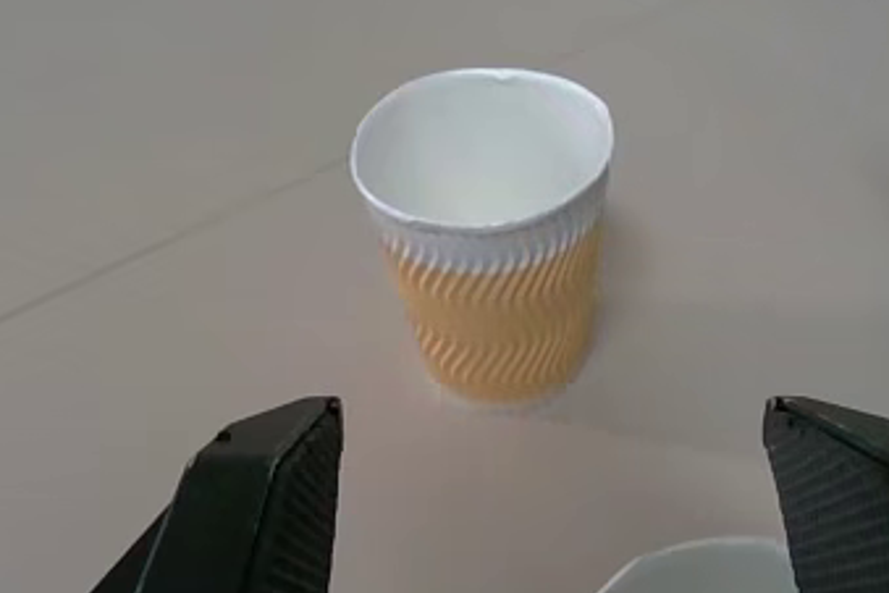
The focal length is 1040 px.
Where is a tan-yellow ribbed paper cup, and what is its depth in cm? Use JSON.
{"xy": [478, 163], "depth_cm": 31.6}
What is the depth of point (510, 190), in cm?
31.8
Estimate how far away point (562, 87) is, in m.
0.297
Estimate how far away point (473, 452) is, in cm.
32.5
